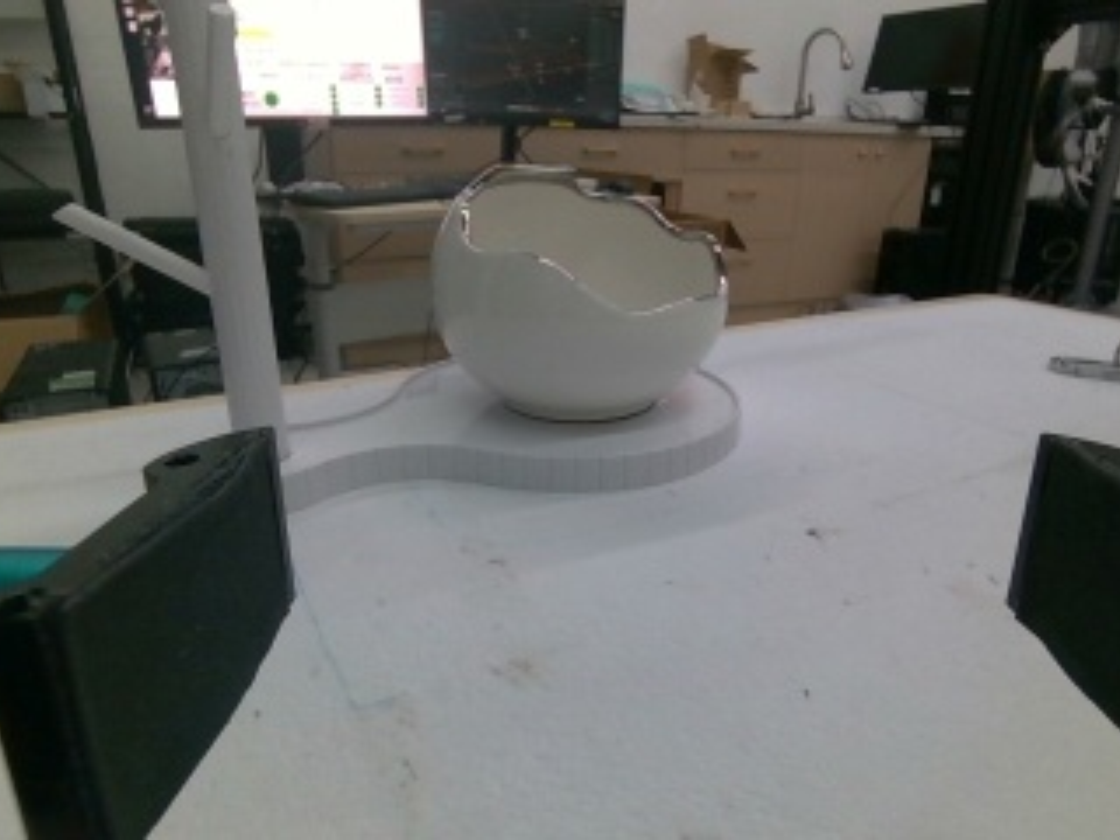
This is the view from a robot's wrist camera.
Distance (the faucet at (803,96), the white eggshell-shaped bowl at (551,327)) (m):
3.31
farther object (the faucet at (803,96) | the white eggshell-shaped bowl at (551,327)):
faucet
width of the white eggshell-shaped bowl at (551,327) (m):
0.12
